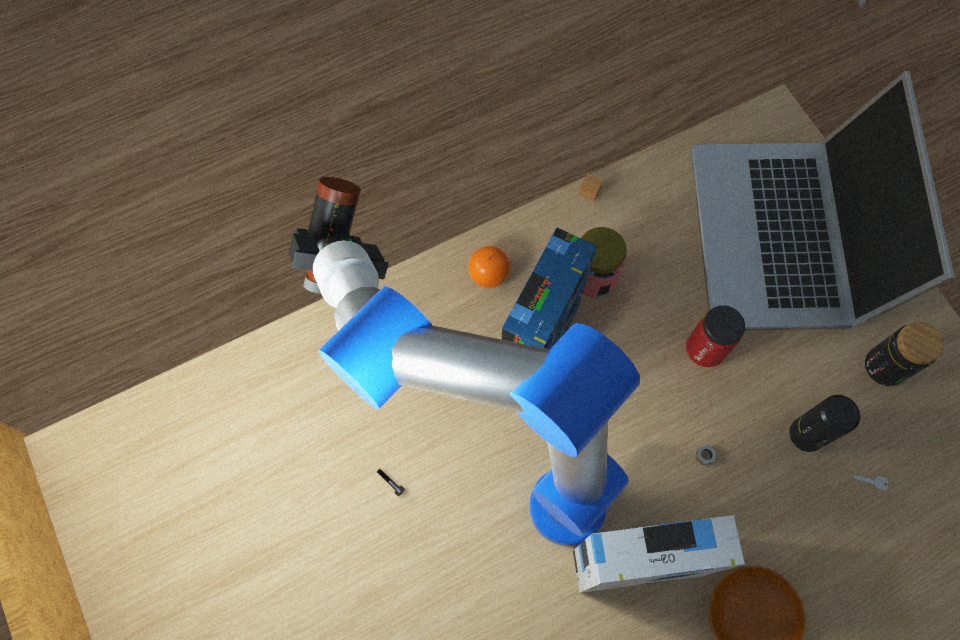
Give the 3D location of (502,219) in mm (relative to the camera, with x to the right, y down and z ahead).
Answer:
(37, -164, 1411)

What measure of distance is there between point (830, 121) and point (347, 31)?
129.1cm

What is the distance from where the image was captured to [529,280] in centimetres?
112.8

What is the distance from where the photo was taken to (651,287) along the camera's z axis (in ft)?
4.496

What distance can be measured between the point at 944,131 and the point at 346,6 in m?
1.605

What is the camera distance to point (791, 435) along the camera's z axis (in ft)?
4.192

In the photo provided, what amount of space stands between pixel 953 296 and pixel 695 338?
114.2 cm

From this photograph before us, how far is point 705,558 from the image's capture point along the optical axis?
1.014 m

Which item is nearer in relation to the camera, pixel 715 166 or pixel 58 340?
pixel 715 166

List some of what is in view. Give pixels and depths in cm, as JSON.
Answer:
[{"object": "jar", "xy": [715, 336], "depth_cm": 122.0}, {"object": "laptop", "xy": [823, 221], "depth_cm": 139.6}]

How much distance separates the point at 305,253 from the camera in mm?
970

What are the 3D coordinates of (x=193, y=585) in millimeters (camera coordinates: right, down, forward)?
(-402, 372, 1216)

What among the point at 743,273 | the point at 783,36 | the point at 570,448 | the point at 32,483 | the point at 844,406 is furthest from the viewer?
the point at 783,36

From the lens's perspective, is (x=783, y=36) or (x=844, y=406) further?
(x=783, y=36)

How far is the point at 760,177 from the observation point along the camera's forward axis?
1.423 meters

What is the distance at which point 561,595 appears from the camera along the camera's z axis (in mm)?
1211

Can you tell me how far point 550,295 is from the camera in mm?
1120

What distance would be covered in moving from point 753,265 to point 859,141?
0.250 meters
